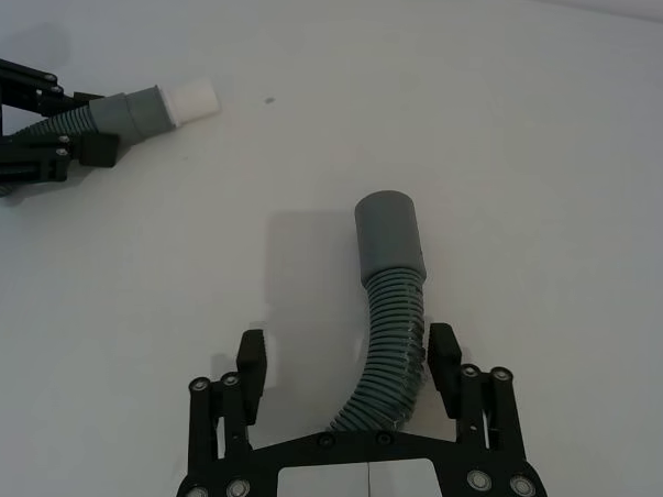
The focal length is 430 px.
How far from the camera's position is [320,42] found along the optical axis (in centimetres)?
27.2

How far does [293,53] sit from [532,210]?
170 mm

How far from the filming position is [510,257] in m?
0.203

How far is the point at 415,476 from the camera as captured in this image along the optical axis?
10.1 cm

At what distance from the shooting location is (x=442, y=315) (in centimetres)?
18.7

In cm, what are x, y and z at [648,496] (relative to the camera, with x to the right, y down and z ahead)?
(11.3, 8.8, 15.2)

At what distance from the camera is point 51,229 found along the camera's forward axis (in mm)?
214

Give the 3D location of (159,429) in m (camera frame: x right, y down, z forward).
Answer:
(-0.064, 0.068, 0.161)

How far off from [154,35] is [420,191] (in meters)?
0.214

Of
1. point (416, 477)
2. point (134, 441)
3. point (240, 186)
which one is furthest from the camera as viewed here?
point (240, 186)

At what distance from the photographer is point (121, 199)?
22.0 cm

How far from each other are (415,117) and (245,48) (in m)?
0.121

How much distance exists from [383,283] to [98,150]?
166 millimetres

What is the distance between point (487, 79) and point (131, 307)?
228 mm

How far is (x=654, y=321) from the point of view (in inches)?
7.27

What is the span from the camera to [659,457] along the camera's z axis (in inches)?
6.25

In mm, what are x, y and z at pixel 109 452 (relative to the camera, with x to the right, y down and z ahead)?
(-82, 76, 158)

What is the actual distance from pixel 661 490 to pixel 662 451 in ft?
0.046

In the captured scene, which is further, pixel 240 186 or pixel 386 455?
pixel 240 186

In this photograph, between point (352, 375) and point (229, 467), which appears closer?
point (229, 467)

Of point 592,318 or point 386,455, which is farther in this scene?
point 592,318

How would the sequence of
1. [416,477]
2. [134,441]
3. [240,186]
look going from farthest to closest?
[240,186], [134,441], [416,477]

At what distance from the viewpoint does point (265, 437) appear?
0.162 metres
